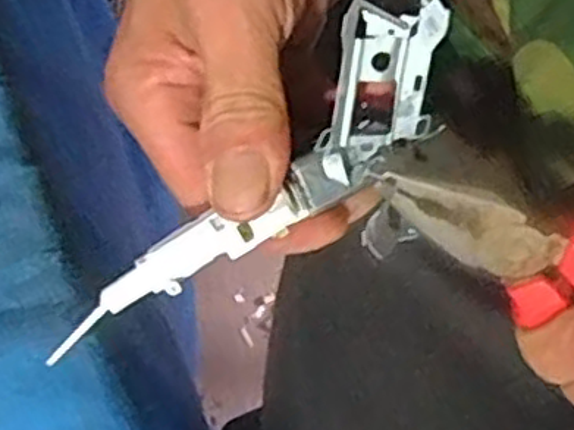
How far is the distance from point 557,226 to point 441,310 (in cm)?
8.8

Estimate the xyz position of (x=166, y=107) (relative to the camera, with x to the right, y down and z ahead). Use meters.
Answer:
(-0.037, -0.033, 0.266)

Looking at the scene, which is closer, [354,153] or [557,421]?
[354,153]

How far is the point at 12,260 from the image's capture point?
12.04 inches

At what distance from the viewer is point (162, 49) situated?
0.262 m

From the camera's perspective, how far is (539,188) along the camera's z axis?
33.3cm

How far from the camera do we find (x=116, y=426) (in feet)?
0.981

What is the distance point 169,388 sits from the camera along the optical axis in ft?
1.057

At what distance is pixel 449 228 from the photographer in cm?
25.8

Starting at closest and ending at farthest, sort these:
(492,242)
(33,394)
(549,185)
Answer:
(492,242) → (33,394) → (549,185)

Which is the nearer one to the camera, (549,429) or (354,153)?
(354,153)

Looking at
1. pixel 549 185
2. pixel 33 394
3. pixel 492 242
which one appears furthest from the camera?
pixel 549 185

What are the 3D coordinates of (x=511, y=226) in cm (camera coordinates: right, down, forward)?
(6.5, 0.3, 25.2)

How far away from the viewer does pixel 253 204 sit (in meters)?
0.244

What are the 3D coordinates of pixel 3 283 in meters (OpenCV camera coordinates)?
(-0.101, 0.024, 0.304)

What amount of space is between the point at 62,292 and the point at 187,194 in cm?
6.9

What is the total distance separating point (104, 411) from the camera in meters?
0.300

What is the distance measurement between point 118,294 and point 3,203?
8.5 centimetres

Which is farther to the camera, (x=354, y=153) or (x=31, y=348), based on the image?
(x=31, y=348)

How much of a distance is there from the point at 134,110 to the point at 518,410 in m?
0.175

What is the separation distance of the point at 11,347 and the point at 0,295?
0.019 metres

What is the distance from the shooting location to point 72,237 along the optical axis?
1.047 feet
